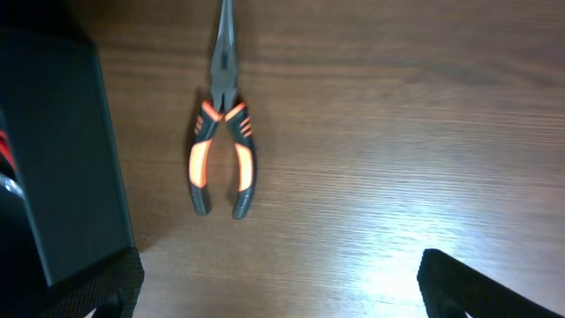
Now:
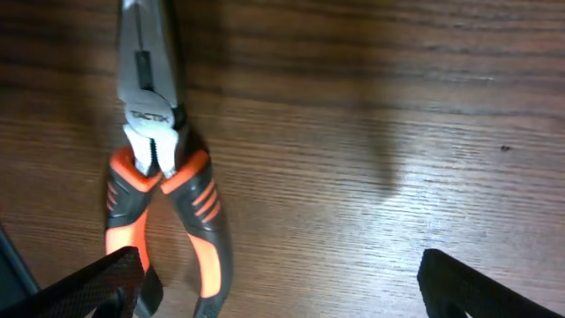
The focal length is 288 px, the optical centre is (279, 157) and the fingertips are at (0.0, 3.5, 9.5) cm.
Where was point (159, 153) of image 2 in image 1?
[225, 100]
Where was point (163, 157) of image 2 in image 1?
[227, 102]
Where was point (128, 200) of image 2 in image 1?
[207, 126]
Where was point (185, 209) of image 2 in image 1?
[236, 129]
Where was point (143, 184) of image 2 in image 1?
[216, 116]
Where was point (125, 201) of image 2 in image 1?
[205, 127]
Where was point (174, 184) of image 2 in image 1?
[232, 114]
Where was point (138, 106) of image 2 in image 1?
[218, 76]
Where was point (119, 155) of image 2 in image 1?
[206, 101]
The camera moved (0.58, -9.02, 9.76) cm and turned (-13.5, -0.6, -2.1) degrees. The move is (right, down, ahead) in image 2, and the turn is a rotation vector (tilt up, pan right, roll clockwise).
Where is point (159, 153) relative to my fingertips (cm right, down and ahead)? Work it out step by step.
Match in image 1: (225, 100)
Lens distortion: small
Without the rotation = (225, 100) rotated by (13.5, 0.6, 2.1) degrees = (228, 23)
Parallax in y = 23 − 153 = -130 px
Pixels from centre = 23 − 157 = -134 px
Depth = (focal length × move down − pixels from centre × move ahead) / parallax = (288 × (-9.02) − (-134) × 9.76) / (-130) = (-2597.76 − (-1307.84)) / (-130) = -1289.92 / (-130) = 9.9 cm
Right of the camera = (x − centre x) × depth / focal length = (159 − 279) × 9.9 / 288 = -4.1 cm
Down from the camera = (y − centre y) × depth / focal length = (153 − 157) × 9.9 / 288 = -0.1 cm
Offset = (right, down, depth) − fingertips = (-4.1, -0.1, 9.9) − (0.0, 3.5, 9.5) = (-4.1, -3.6, 0.4) cm
Would the fingertips close on that exact spot? no
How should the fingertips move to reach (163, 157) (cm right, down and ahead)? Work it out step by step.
Match in image 1: (227, 102)
Lens distortion: small
Without the rotation = (227, 102) rotated by (13.5, 0.6, 2.1) degrees = (230, 25)
Parallax in y = 25 − 157 = -132 px
Pixels from centre = 25 − 157 = -132 px
Depth = (focal length × move down − pixels from centre × move ahead) / parallax = (288 × (-9.02) − (-132) × 9.76) / (-132) = (-2597.76 − (-1288.32)) / (-132) = -1309.44 / (-132) = 9.9 cm
Right of the camera = (x − centre x) × depth / focal length = (163 − 279) × 9.9 / 288 = -4.0 cm
Down from the camera = (y − centre y) × depth / focal length = (157 − 157) × 9.9 / 288 = 0.0 cm
Offset = (right, down, depth) − fingertips = (-4.0, 0.0, 9.9) − (0.0, 3.5, 9.5) = (-4.0, -3.5, 0.4) cm
Would the fingertips close on that exact spot? no
